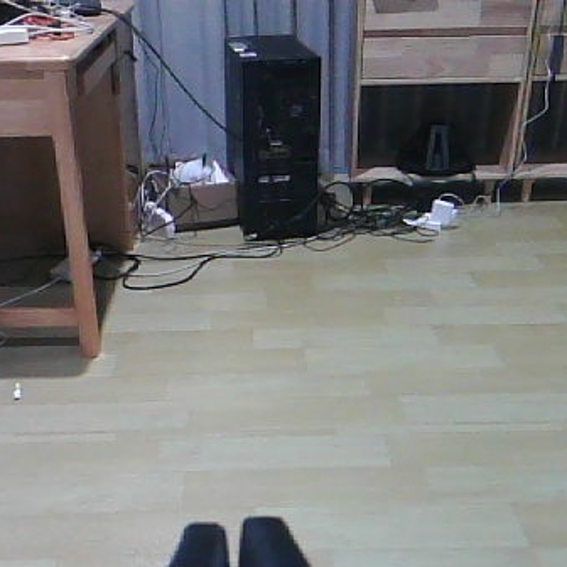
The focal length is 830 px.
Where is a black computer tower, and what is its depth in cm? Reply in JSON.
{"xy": [274, 75], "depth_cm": 261.5}
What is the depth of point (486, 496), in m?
1.609
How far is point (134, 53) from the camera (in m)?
2.836
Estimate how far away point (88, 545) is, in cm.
151.1
